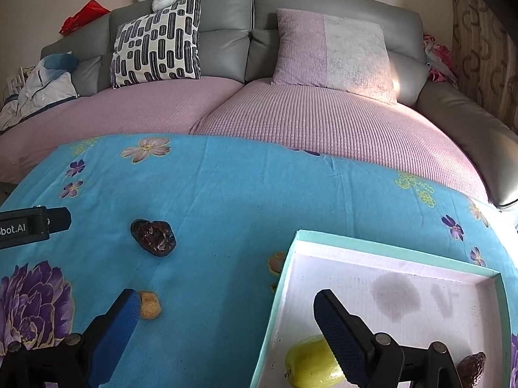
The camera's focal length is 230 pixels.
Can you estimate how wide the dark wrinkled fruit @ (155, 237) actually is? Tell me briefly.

I'd say 0.030 m.

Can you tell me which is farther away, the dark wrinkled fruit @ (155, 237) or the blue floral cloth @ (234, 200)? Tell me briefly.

Probably the blue floral cloth.

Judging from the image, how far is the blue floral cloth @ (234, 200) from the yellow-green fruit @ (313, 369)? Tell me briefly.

Around 0.191 m, point to point.

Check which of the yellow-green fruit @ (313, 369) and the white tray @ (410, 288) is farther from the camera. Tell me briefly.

the white tray

